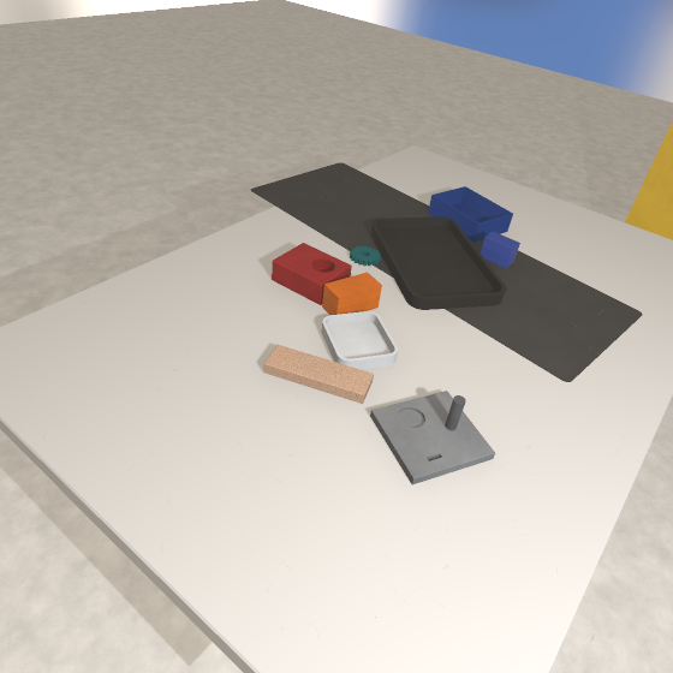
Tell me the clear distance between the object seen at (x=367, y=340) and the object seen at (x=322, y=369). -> 5 millimetres
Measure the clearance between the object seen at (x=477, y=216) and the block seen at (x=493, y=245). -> 31 millimetres
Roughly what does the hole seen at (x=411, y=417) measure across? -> 32 millimetres
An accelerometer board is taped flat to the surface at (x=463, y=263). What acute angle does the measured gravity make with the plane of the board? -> 90°
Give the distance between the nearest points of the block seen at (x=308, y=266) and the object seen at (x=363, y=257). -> 56 millimetres
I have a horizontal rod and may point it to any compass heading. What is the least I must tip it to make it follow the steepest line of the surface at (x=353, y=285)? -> 0°
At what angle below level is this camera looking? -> 39°
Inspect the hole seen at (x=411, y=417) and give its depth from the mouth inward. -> 5 millimetres
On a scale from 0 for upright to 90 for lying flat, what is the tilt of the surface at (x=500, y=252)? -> 0°
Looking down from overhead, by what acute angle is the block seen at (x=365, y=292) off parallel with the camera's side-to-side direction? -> 33°
